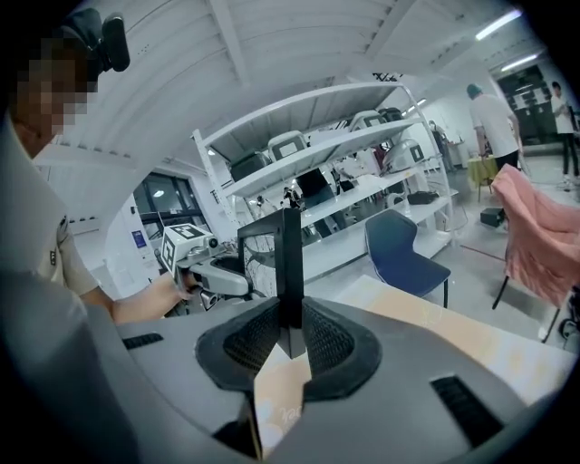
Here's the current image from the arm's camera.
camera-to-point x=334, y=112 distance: 1.14m.
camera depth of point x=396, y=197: 1.64m.
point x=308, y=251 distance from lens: 1.42m.
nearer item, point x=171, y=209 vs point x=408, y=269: Point x=408, y=269.
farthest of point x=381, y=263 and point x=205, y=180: Point x=205, y=180.
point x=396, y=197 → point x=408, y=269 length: 1.28m.
